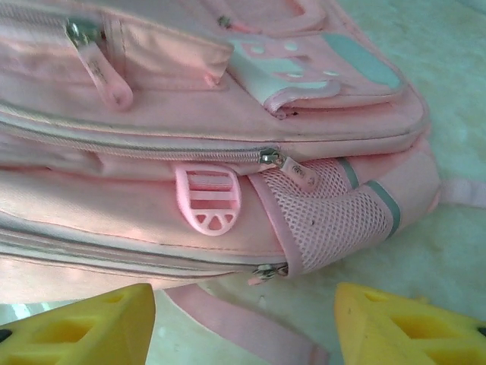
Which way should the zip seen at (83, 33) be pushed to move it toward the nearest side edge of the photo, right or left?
left
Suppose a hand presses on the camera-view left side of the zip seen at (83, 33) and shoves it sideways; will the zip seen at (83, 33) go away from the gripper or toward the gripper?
toward the gripper
